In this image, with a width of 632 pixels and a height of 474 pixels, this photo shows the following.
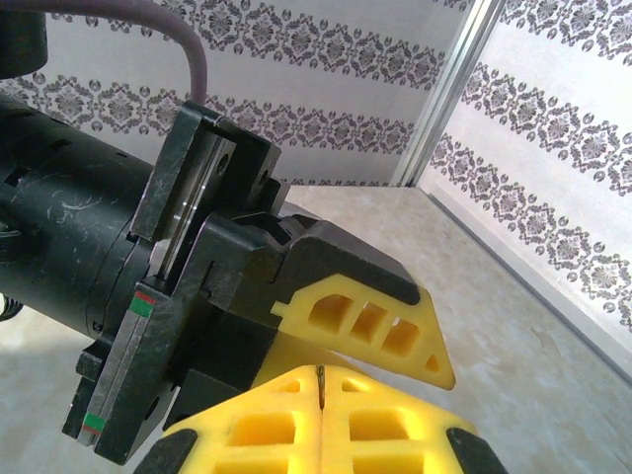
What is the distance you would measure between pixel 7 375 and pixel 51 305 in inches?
9.83

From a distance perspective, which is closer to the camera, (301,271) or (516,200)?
(301,271)

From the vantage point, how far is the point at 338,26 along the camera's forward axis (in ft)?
1.903

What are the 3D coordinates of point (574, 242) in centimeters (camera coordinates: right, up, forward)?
(37.3, -0.2, 55.7)

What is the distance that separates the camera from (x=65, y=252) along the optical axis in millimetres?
100

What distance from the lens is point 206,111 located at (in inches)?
3.54

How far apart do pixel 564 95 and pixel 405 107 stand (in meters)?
0.259

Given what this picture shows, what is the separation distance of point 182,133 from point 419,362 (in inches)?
3.41

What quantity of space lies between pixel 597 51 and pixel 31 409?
2.424 ft

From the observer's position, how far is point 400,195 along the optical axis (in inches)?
28.46

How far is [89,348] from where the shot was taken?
10.0 cm

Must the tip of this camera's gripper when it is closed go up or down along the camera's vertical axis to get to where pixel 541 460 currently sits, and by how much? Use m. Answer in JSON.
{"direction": "down", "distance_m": 0.166}

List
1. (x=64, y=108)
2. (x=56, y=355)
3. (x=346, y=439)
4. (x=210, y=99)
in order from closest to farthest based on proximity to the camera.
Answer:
(x=346, y=439), (x=56, y=355), (x=64, y=108), (x=210, y=99)

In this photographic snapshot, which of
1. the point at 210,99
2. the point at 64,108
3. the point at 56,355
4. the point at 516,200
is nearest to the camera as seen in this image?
the point at 56,355

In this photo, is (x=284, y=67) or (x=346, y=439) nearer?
(x=346, y=439)

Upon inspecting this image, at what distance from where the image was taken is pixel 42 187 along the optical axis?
0.334ft

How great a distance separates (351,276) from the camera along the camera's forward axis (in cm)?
9.7

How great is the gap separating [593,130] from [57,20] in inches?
27.30

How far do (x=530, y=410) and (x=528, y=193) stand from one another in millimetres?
351

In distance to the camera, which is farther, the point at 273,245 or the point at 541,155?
the point at 541,155

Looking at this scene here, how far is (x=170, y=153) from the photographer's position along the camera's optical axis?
90 mm

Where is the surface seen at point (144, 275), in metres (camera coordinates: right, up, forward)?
(-0.044, -0.009, 0.099)

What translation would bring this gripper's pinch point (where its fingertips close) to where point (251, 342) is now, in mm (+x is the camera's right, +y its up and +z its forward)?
(-21, 4, 28)

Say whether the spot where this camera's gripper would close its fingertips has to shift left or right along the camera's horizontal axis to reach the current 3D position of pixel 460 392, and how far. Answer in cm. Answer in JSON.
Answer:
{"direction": "right", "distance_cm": 14.5}

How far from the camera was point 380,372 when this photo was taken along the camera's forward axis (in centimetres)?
38.2

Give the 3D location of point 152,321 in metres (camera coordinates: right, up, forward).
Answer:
(-0.040, -0.019, 0.094)

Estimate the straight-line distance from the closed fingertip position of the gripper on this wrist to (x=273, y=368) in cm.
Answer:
2.9
